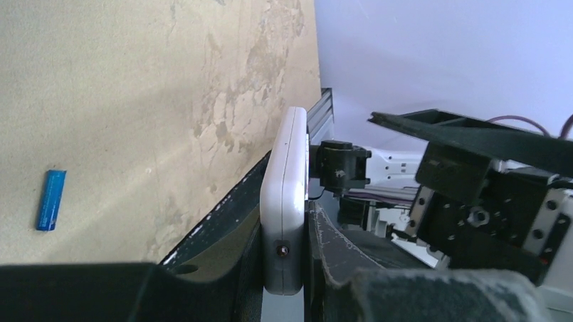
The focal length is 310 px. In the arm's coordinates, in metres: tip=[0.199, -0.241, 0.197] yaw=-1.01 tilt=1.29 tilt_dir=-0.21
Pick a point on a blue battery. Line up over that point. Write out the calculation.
Blue battery: pixel (55, 175)
Where the gripper would land: (57, 177)
Gap right in the image ~ -0.001 m
Gap up in the image ~ 0.002 m
Image right, in the arm's axes = (cos(yaw), sin(yaw)) = (cos(-1.01), sin(-1.01)) = (0.532, -0.847)
Image up, in the arm's axes = (-sin(yaw), cos(yaw)) = (0.847, 0.532)
Move = gap right * image right + gap up * image up = -0.001 * (0.532, -0.847) + 0.002 * (0.847, 0.532) = (0.001, 0.002) m
Target = tip + move = (0.199, -0.241) + (0.001, 0.002) = (0.200, -0.239) m
Distance to move = sqrt(0.001**2 + 0.002**2) = 0.002 m
Lined up before the move (within 0.02 m)? 0.002 < 0.02, so yes
